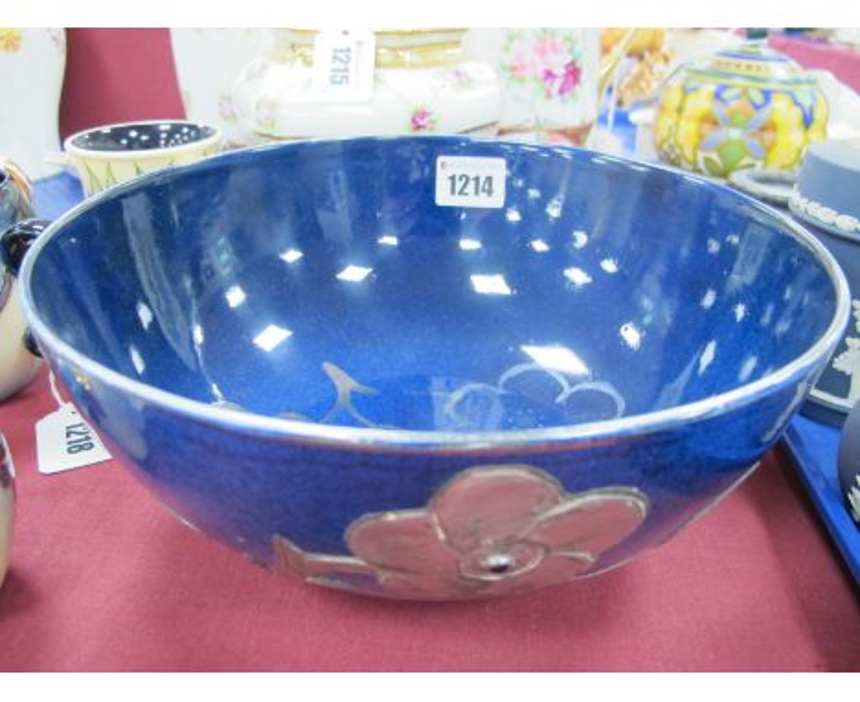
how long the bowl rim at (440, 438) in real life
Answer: Around 9.4 inches.
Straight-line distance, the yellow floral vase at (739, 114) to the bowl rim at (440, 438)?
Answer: Around 19.3 inches.
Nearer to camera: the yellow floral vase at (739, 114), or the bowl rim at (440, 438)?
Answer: The bowl rim.
